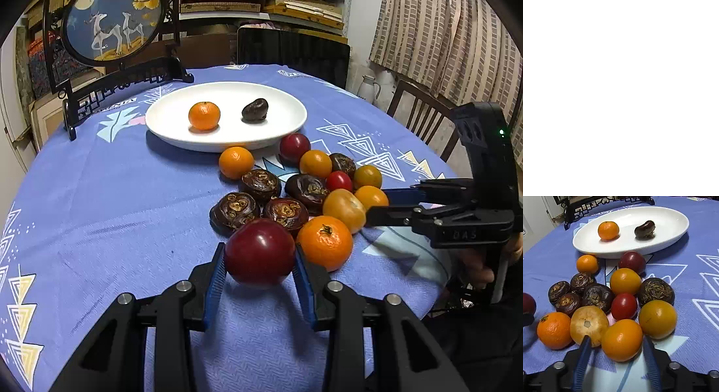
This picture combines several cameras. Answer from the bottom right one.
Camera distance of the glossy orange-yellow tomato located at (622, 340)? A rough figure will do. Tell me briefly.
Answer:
It's about 11cm away.
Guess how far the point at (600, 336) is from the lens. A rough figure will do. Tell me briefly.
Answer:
Close to 13cm.
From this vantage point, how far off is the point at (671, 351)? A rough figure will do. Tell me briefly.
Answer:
Maybe 12cm.
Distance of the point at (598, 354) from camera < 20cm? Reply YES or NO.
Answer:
YES
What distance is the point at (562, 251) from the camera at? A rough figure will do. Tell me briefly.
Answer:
Its depth is about 35cm.
